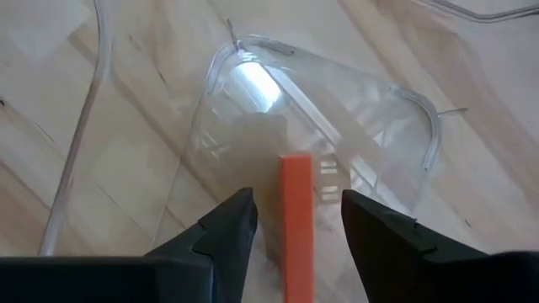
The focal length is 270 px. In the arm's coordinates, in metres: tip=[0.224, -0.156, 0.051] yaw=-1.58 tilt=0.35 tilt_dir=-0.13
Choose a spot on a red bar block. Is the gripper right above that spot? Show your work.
Red bar block: at (296, 176)
Where the gripper would land: (291, 190)
Gap right in the image ≈ 0.003 m
Gap up in the image ≈ 0.007 m
Image right, in the arm's axes = (cos(yaw), sin(yaw)) = (cos(-1.58), sin(-1.58)) = (-0.009, -1.000)
Image up, in the arm's axes = (-sin(yaw), cos(yaw)) = (1.000, -0.009)
Move = gap right × image right + gap up × image up = 0.003 × (-0.009, -1.000) + 0.007 × (1.000, -0.009) = (0.007, -0.003) m
New position = tip + move = (0.224, -0.156) + (0.007, -0.003) = (0.231, -0.159) m
Distance to move = √(0.007² + (-0.003)²) = 0.008 m
Lined up (within 0.02 m)? 0.008 < 0.02, so yes
